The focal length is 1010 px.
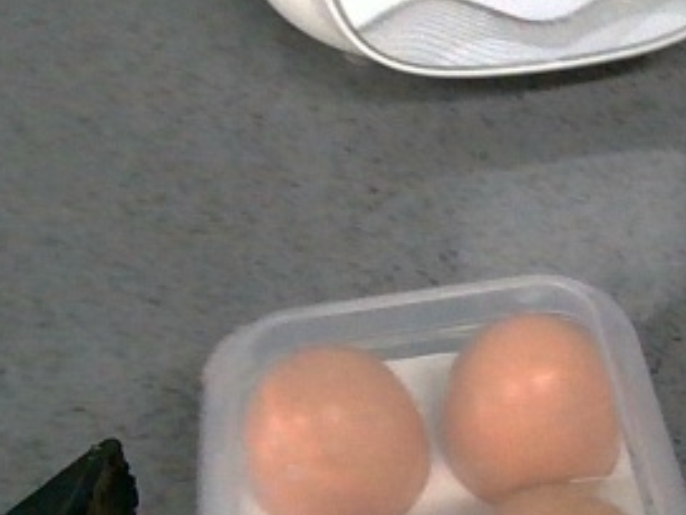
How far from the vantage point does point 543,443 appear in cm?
20.6

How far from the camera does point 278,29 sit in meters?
0.413

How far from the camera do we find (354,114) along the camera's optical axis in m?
0.370

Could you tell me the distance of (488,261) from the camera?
31.5 cm

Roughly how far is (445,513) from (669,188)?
0.553 feet

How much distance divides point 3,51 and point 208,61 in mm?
87

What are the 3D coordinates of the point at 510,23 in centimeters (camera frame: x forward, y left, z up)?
(33.0, -5.6, 7.7)

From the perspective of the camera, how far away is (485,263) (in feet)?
1.033

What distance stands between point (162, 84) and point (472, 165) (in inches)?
5.06

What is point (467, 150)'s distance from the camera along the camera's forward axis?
0.351 meters

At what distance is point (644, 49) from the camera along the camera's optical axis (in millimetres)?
343

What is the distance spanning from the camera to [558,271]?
1.016 ft

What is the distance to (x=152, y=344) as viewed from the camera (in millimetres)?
308

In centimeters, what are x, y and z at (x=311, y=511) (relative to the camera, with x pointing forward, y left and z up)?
(19.9, 0.6, -5.0)

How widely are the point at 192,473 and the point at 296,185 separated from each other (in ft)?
0.367

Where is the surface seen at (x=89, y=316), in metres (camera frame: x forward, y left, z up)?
(0.319, 0.077, -0.018)

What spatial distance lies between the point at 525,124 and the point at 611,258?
0.228 feet
